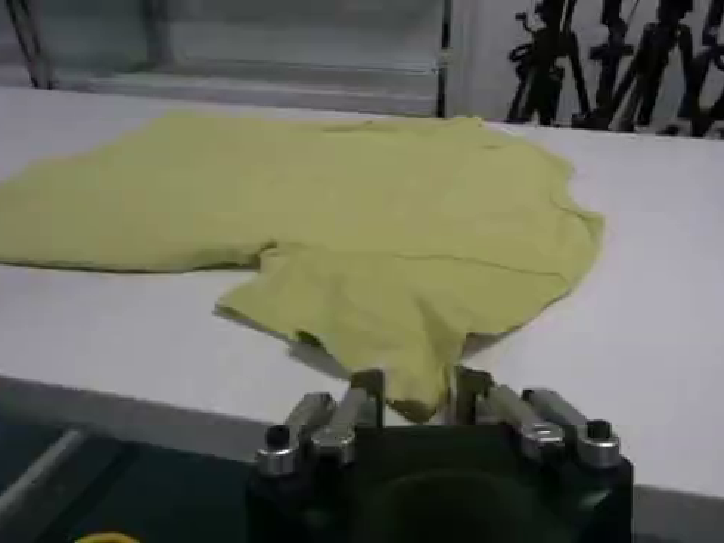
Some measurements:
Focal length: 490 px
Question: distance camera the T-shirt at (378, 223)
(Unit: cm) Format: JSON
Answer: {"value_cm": 37.8}

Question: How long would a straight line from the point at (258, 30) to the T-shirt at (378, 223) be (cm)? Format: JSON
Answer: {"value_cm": 136.7}

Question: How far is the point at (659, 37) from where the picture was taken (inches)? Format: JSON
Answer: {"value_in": 42.5}

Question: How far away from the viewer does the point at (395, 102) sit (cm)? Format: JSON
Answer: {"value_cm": 113.3}

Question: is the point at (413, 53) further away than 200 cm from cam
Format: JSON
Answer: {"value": false}

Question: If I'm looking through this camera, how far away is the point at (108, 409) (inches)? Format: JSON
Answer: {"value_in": 9.3}

